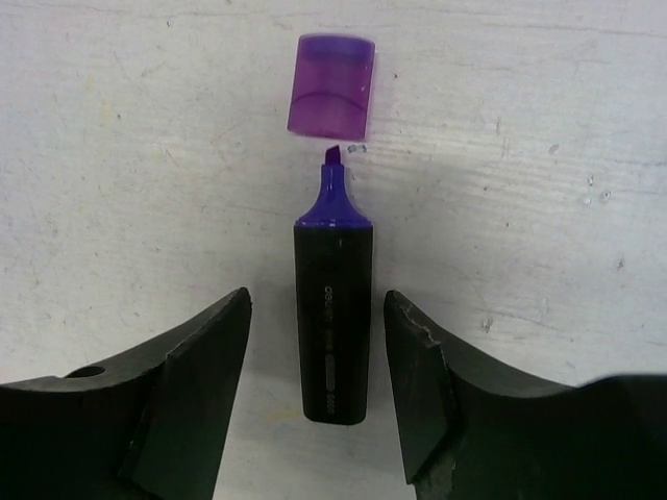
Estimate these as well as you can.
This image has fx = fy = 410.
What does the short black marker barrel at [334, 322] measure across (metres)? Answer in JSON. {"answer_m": 0.026}
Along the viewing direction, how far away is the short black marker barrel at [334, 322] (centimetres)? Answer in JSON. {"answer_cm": 13.9}
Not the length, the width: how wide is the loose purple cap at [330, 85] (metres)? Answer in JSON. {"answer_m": 0.026}
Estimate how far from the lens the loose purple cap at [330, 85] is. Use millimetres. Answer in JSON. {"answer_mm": 130}
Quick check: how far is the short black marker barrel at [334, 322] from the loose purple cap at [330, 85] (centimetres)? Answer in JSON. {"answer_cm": 7.8}
